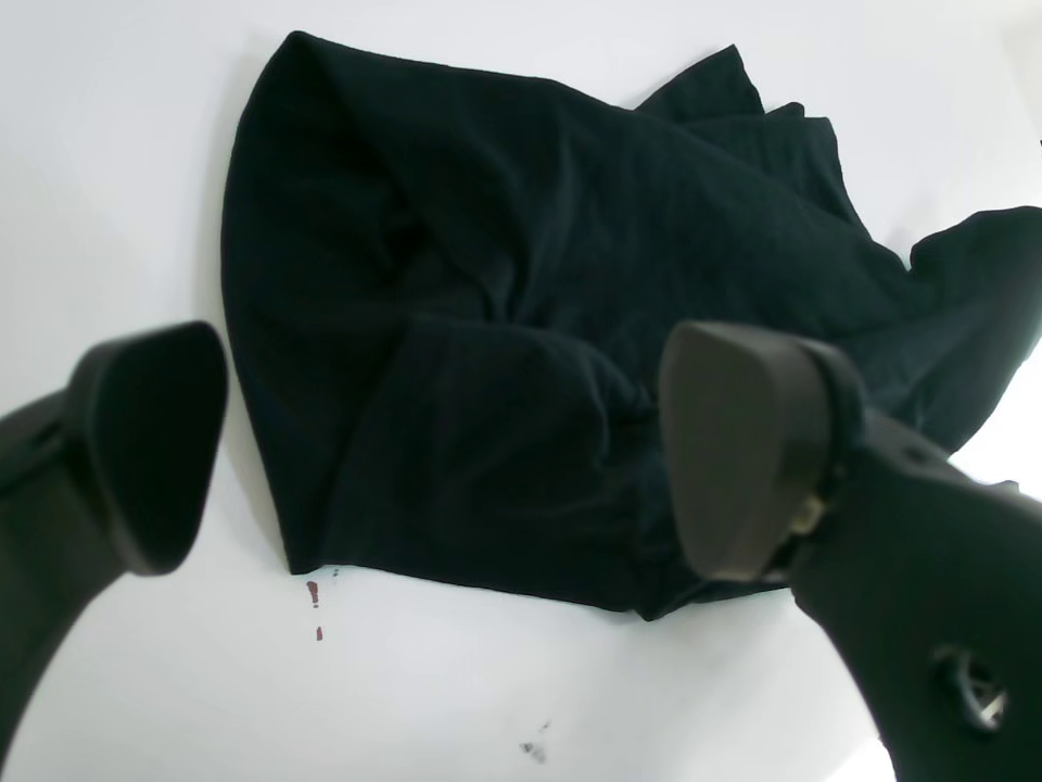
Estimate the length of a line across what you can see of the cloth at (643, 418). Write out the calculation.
Physical size ~ 30.0 cm
Endpoints: (636, 610), (655, 93)
Size in pixels = sqrt((655 - 636)**2 + (610 - 93)**2) = 517 px
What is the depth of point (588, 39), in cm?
34.9
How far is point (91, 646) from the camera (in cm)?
20.0
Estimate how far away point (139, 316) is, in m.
0.22
